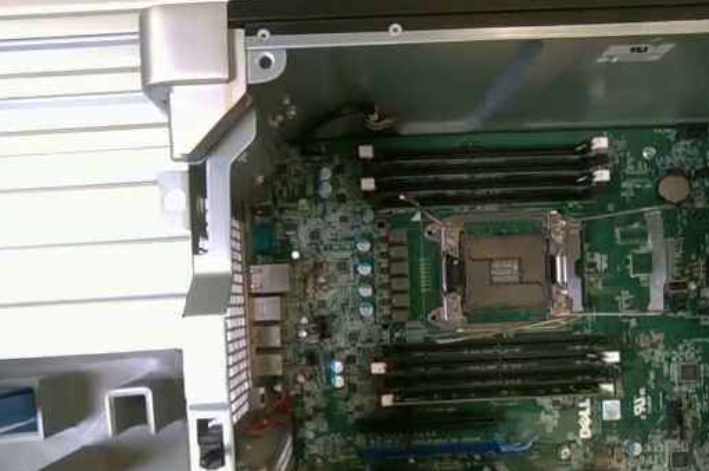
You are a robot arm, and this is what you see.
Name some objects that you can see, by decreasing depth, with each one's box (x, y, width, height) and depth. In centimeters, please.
- blue expansion slot: [361, 435, 177, 26]; 35.9 cm
- black memory slot: [369, 184, 226, 24]; 35.6 cm
- black memory slot: [375, 169, 217, 24]; 35.5 cm
- black memory slot: [387, 332, 222, 21]; 35.5 cm
- black memory slot: [372, 141, 220, 24]; 35.4 cm
- black memory slot: [383, 342, 225, 24]; 35.0 cm
- black memory slot: [383, 368, 227, 27]; 35.0 cm
- black memory slot: [393, 381, 217, 25]; 34.9 cm
- black cable: [298, 103, 82, 40]; 31.2 cm

